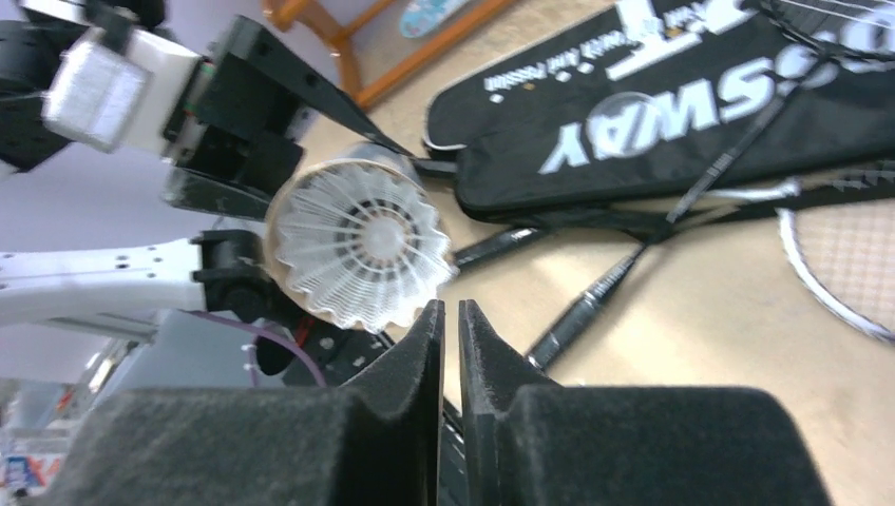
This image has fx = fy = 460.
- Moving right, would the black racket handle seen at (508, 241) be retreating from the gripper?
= yep
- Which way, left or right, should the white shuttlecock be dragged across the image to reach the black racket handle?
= right
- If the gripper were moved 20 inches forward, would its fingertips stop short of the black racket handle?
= nope
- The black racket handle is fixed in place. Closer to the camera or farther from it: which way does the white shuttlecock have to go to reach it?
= farther
